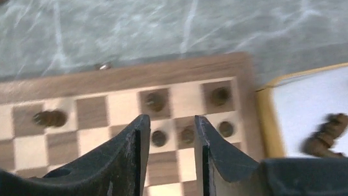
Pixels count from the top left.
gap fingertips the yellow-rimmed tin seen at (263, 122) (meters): 0.15
